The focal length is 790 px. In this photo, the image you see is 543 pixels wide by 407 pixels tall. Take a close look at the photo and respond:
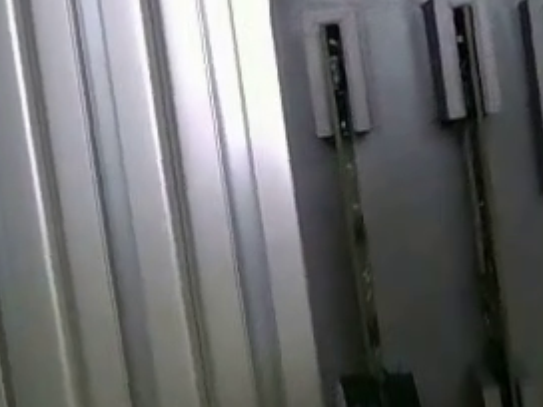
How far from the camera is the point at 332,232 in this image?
24.3cm

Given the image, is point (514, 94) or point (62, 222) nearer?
point (514, 94)

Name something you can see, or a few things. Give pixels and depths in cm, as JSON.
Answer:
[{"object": "ram", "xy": [354, 222], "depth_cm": 22.0}]

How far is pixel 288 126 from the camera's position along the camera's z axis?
0.798 feet

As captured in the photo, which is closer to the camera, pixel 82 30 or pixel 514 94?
pixel 514 94

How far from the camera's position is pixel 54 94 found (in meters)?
0.252

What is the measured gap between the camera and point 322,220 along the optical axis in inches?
9.56

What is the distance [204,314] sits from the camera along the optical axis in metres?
0.253

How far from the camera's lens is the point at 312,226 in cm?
24.3

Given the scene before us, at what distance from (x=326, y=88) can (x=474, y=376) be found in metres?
0.098

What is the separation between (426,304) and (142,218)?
0.092 m

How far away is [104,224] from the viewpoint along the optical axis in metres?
0.254

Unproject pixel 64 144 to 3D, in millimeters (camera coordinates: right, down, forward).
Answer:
(-65, -19, 253)

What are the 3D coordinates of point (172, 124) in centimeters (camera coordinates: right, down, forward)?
(-3.1, -2.5, 25.0)

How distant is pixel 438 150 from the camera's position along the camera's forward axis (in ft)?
0.767

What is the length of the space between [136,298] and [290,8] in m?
0.104

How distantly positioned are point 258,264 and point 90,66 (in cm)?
8.2
